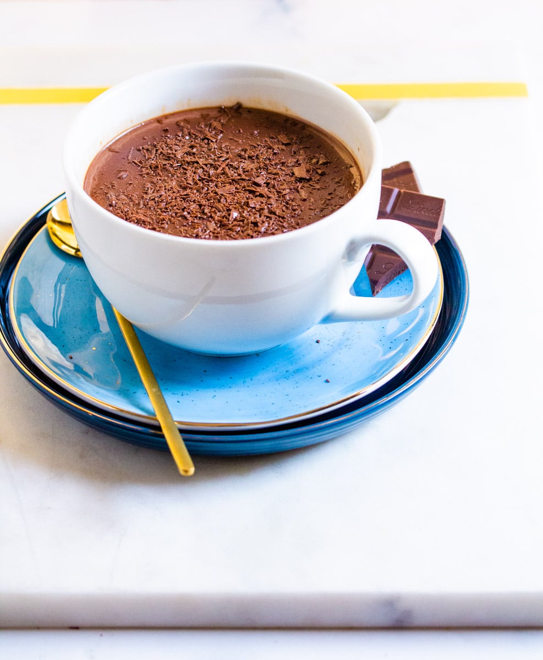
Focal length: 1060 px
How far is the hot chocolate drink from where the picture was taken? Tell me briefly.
Roughly 14.2 inches from the viewpoint.
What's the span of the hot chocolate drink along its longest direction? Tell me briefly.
I'd put the hot chocolate drink at 3.7 inches.
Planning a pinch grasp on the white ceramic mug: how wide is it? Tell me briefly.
3.7 inches wide.
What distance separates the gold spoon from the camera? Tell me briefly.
Looks like 13.9 inches.
